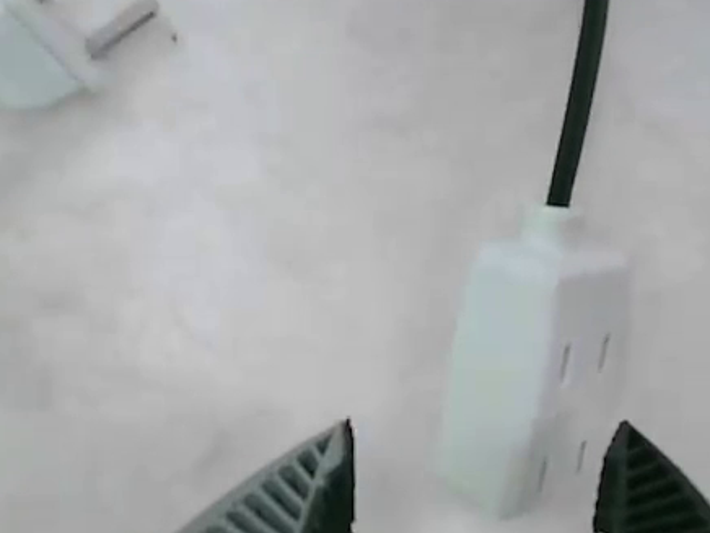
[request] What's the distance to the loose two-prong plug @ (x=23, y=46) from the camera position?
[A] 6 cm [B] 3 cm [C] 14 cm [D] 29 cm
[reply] C
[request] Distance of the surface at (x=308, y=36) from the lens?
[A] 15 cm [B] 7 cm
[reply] A
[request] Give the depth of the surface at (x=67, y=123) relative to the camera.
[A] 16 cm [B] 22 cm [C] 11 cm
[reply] A
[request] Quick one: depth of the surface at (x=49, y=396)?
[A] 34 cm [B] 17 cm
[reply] B
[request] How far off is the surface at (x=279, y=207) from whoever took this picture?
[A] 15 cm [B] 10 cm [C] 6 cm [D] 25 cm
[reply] A
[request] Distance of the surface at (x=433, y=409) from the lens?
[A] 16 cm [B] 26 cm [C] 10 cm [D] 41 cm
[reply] A
